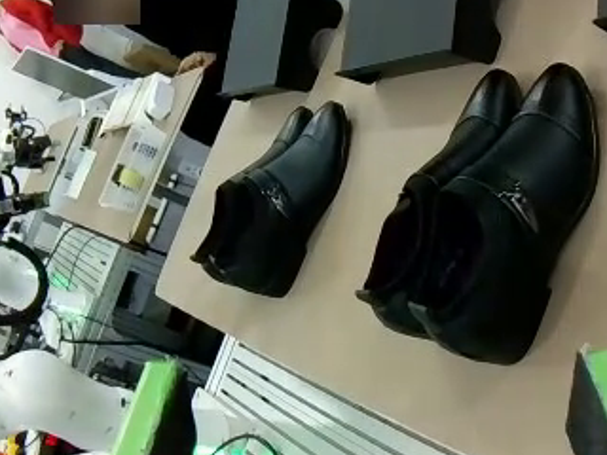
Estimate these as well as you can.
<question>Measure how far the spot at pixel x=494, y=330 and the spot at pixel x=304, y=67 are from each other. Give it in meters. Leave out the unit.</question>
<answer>0.639</answer>
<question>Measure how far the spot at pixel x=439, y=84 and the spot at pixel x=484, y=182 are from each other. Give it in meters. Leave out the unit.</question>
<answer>0.284</answer>
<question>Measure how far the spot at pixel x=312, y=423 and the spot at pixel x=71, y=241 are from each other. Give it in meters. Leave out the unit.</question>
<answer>1.960</answer>
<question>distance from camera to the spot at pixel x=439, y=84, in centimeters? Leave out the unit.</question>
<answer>76.8</answer>
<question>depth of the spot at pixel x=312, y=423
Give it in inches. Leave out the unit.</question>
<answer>37.6</answer>
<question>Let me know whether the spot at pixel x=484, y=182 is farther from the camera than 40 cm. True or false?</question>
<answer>True</answer>
